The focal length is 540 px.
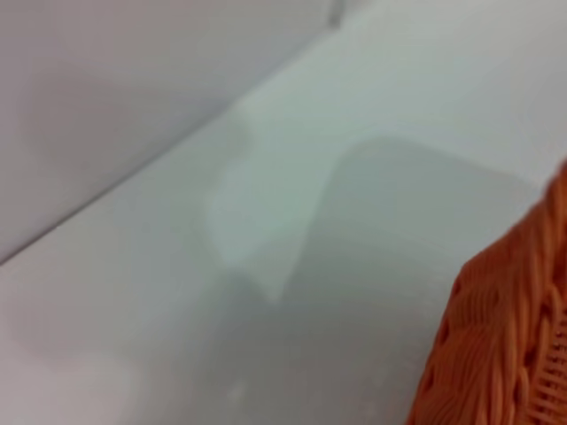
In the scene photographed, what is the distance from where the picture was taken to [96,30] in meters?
0.227

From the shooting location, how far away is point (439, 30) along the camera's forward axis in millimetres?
377

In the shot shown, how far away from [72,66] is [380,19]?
22.9 centimetres

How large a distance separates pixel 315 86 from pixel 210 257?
137 mm

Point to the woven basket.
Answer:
(505, 336)

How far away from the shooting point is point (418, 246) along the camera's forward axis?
32.8 cm

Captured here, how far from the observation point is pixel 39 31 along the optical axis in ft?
0.673

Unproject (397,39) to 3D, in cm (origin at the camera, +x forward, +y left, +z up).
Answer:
(37.8, -8.3, 12.2)

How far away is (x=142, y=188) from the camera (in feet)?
1.123

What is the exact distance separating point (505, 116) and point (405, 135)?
6.9cm

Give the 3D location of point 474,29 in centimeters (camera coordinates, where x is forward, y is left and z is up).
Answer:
(37.5, -13.5, 12.8)

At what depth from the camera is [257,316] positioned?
31.4 cm

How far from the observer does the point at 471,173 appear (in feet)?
1.124

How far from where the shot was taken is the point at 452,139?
1.146 ft

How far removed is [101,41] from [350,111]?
174 mm
